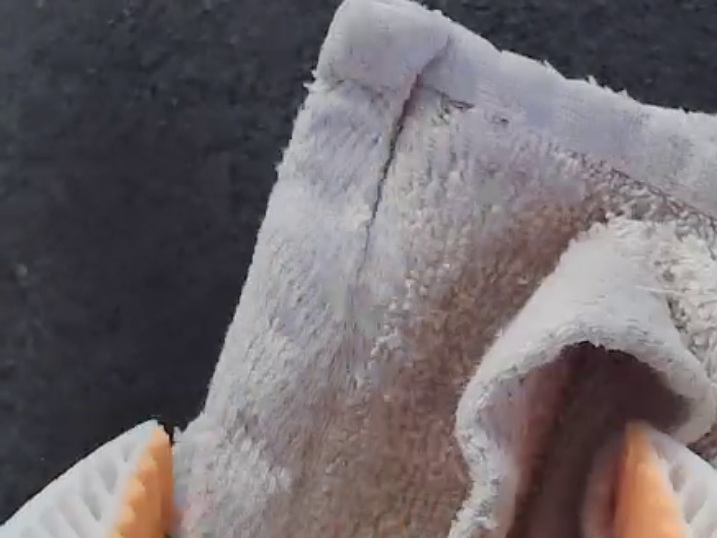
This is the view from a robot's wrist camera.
[request] Find the distance between point 491,36 and the camera.
[reply] 17.0 cm
[request] Next: point 698,105 or point 227,79, which is closer to the camera?
[reply] point 698,105
[request] Checking: how far is point 153,13 from my camera right now?
[reply] 20.7 cm
[request] Can you tell how far point 287,66 is from the camera?
[reply] 18.7 cm
[request] From the camera, how far is point 40,414?
[reply] 18.9 cm
[request] Work out how far point 292,15 is from the camera's viewpoint.
[reply] 19.0 cm
